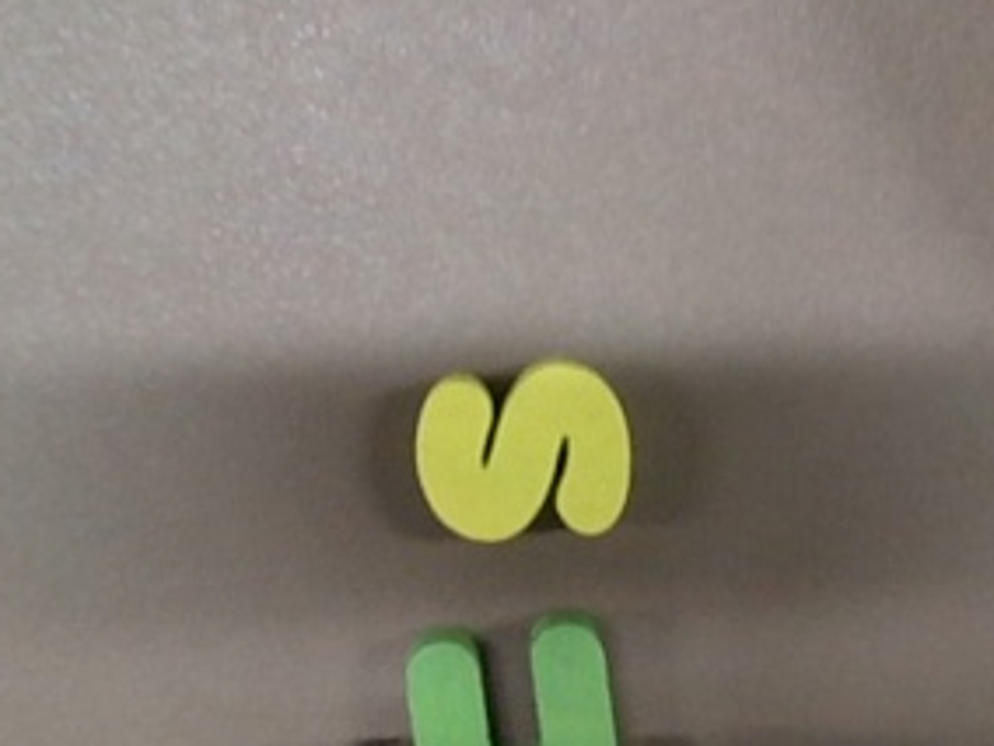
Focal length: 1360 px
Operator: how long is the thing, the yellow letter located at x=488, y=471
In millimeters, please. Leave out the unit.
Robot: 24
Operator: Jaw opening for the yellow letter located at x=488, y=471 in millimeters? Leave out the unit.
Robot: 17
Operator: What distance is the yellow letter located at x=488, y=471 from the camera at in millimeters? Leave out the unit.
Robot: 155
